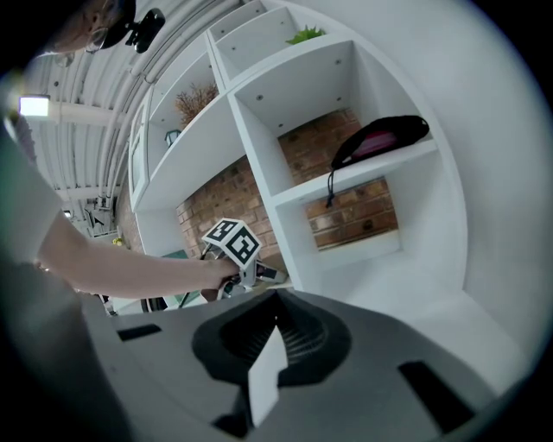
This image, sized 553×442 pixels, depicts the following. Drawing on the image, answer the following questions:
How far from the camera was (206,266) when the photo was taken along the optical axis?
19.8cm

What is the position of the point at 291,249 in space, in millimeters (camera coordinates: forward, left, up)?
(199, -23, -44)

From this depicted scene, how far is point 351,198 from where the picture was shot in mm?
424

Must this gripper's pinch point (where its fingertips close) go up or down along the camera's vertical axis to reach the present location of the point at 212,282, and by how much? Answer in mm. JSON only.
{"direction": "down", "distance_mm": 55}

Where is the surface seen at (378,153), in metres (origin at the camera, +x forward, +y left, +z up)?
(0.126, -0.124, 0.084)

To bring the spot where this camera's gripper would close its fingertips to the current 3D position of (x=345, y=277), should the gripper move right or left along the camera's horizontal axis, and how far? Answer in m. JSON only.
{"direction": "right", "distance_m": 0.195}

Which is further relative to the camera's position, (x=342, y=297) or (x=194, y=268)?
(x=342, y=297)

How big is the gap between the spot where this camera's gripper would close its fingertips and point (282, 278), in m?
0.205

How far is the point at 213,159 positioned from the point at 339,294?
22.01 inches

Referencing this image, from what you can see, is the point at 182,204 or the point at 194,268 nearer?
the point at 194,268

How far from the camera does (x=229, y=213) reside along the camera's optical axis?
0.614 m

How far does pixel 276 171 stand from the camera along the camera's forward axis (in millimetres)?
262

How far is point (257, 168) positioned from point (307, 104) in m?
0.269

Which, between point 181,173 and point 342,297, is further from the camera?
point 181,173

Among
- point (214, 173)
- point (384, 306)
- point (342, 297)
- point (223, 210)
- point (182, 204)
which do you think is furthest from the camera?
point (182, 204)

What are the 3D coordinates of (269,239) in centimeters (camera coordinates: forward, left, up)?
(55.6, 3.4, -7.7)

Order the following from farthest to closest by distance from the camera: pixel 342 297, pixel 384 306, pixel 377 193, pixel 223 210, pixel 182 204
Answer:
pixel 182 204 > pixel 223 210 > pixel 377 193 > pixel 342 297 > pixel 384 306

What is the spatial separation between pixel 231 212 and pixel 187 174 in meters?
0.257

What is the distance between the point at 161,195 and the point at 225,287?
21.35 inches

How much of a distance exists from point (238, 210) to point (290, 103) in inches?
18.26

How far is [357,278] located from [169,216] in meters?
0.893

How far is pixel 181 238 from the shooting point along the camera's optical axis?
0.639 meters

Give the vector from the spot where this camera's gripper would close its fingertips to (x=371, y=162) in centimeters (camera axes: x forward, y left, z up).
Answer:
(2.1, -11.9, 12.3)

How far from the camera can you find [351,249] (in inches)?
14.62

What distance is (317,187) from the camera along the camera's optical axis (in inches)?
6.36

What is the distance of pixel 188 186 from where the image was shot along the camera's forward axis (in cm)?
51.8

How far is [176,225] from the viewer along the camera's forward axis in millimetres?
638
